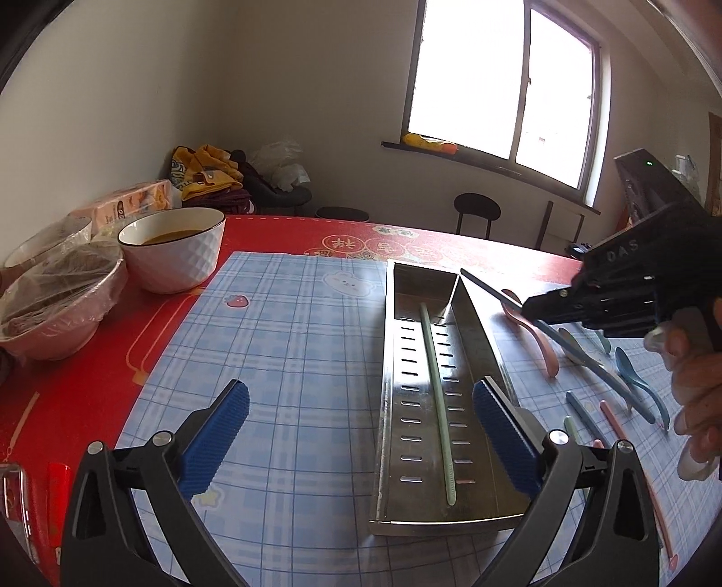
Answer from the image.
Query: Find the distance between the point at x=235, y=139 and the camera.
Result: About 102.4 centimetres from the camera.
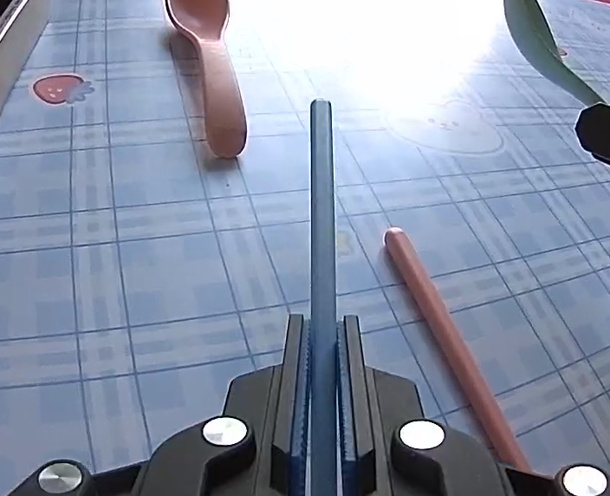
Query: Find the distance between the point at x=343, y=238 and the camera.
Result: About 19.6 centimetres from the camera.
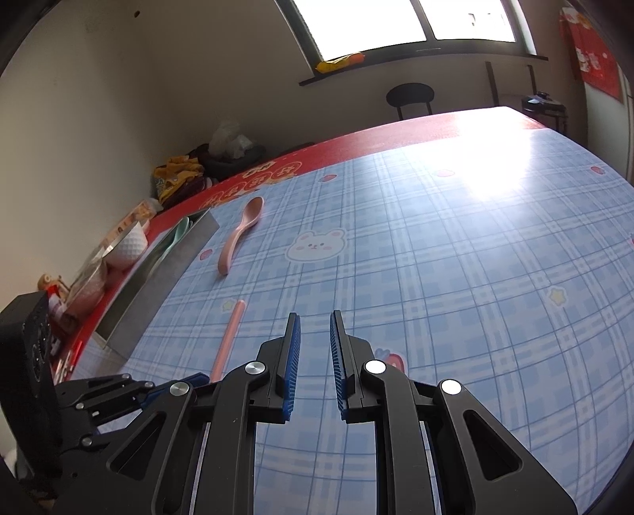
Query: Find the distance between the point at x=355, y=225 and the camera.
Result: About 25.1 centimetres from the camera.
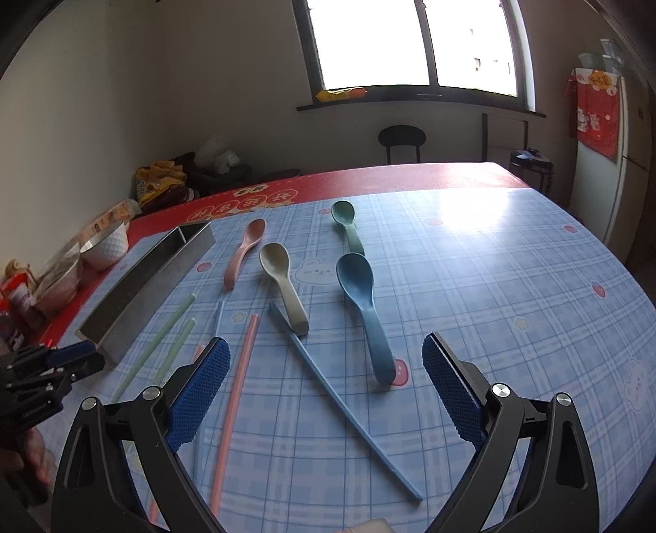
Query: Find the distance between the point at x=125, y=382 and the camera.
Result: About 19.6 centimetres from the camera.
